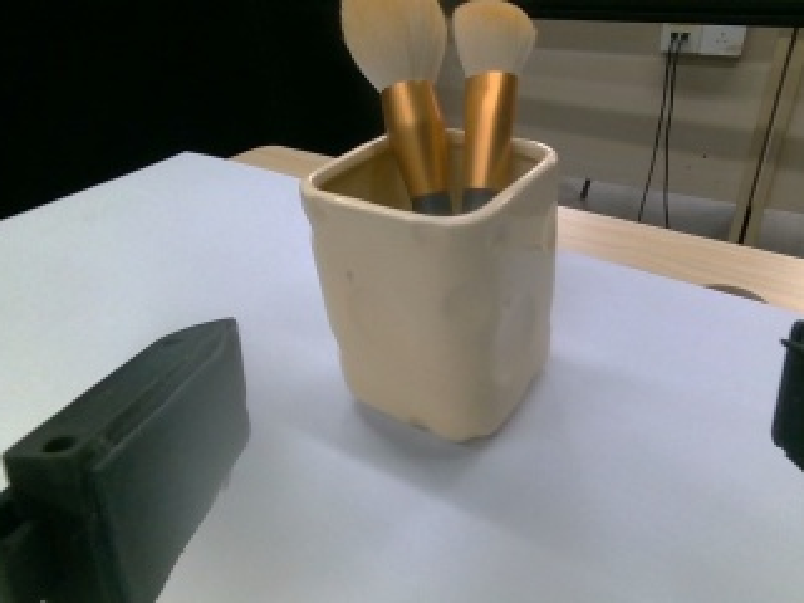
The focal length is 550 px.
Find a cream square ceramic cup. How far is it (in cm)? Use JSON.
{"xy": [435, 282], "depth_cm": 18.1}
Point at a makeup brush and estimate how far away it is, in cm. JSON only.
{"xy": [395, 31], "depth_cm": 21.0}
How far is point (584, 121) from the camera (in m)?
1.431
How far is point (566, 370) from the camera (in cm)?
27.0
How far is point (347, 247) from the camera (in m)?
0.195
